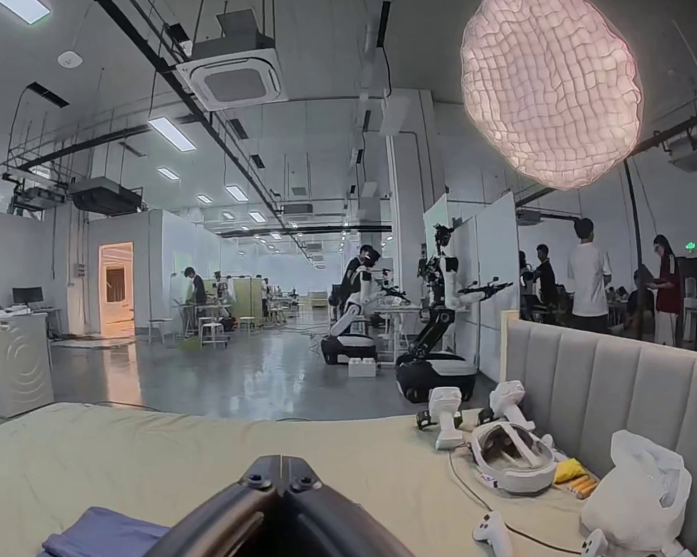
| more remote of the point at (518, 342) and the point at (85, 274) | the point at (85, 274) |
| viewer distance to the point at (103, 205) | 593 cm |
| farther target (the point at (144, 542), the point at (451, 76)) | the point at (451, 76) |
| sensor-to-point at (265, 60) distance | 278 cm |
